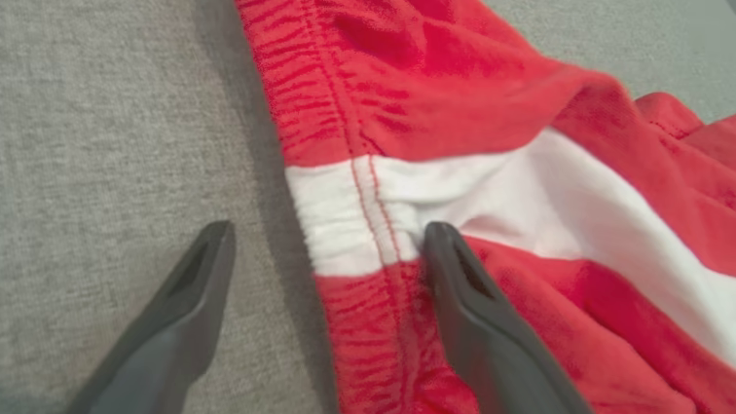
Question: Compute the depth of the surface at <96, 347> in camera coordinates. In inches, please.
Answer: About 3.3 in.

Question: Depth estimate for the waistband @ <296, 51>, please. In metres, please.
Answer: About 0.104 m.

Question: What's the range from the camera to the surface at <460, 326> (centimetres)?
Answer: About 8.3 cm.

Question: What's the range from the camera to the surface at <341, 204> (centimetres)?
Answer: About 9.7 cm.

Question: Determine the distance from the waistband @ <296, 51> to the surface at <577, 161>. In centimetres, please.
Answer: About 7.1 cm.

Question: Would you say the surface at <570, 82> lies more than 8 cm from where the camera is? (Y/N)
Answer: Y.

